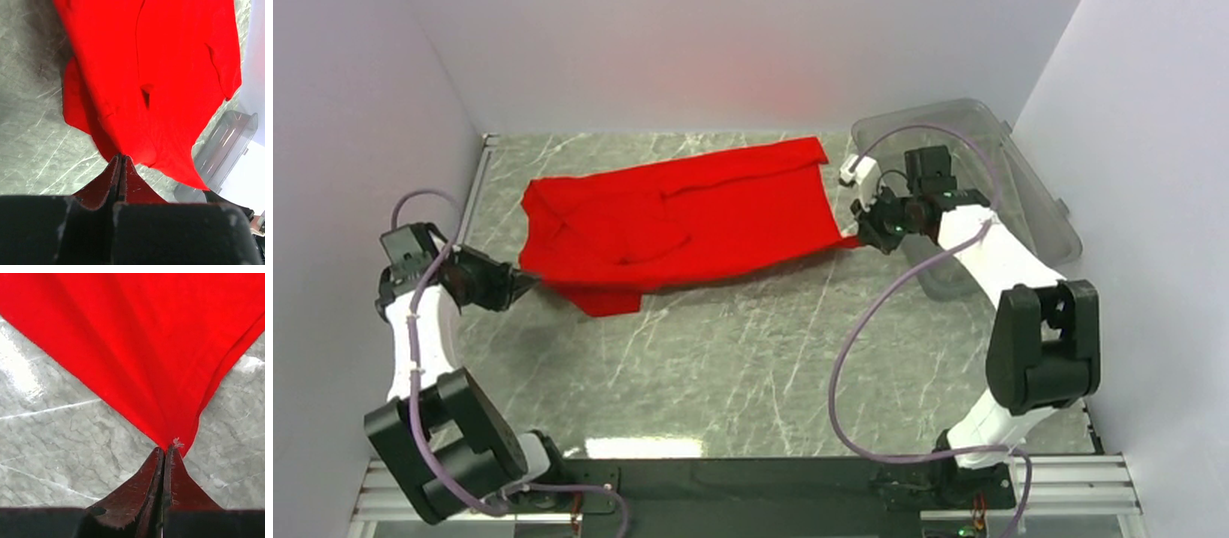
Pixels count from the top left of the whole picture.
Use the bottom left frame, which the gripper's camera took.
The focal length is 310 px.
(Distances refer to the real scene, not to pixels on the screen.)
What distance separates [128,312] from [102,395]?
2.65 inches

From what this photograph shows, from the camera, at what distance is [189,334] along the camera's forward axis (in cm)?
24.1

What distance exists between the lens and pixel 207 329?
0.789 ft

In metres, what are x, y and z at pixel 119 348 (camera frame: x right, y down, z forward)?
(-0.009, -0.043, 0.241)

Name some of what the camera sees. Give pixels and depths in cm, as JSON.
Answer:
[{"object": "t-shirt", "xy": [139, 310], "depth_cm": 24.1}]

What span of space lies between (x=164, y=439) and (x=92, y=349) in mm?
88

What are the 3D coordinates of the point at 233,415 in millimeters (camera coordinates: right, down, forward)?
(84, 8, 249)

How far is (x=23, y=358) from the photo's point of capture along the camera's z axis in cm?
25.8

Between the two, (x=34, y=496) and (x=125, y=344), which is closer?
(x=125, y=344)

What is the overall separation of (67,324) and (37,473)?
0.123m

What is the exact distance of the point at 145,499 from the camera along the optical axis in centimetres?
8.4

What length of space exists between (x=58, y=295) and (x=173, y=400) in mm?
117

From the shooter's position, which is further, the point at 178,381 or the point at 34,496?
the point at 34,496

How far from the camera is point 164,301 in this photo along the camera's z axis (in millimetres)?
241

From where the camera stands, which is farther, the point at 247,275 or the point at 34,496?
the point at 34,496

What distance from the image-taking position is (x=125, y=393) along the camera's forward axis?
0.785ft

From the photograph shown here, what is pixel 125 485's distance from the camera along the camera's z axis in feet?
0.322

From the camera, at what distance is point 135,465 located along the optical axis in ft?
0.847
